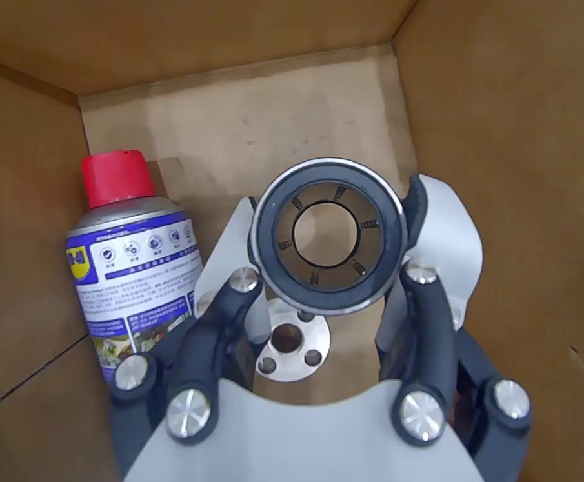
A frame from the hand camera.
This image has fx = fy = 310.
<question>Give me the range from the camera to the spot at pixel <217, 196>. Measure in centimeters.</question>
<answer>21.0 cm</answer>
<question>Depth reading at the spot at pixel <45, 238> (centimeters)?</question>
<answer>16.2 cm</answer>
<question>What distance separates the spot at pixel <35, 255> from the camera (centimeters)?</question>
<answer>15.4 cm</answer>
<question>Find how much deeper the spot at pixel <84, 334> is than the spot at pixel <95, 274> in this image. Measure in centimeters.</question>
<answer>2.4 cm</answer>
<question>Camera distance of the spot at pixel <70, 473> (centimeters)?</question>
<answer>15.0 cm</answer>
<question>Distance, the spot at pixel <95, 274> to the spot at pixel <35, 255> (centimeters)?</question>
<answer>3.1 cm</answer>
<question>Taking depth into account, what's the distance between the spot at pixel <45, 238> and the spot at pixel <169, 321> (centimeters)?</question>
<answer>7.5 cm</answer>
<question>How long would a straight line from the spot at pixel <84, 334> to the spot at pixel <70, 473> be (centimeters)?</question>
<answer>6.3 cm</answer>
